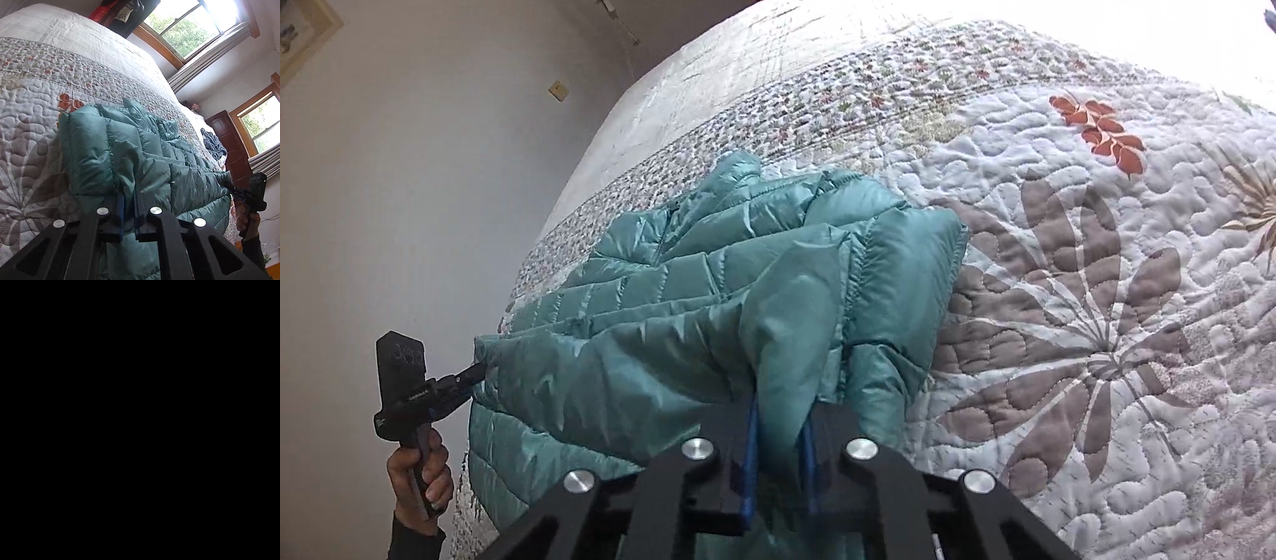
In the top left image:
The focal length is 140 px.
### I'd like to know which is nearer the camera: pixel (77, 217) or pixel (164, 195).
pixel (77, 217)

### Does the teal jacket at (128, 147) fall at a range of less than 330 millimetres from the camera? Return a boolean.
true

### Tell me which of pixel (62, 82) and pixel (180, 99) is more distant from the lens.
pixel (180, 99)

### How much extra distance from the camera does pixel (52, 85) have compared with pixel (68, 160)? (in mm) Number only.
69

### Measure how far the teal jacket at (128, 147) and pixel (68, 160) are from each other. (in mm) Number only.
72

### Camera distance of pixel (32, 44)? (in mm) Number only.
216

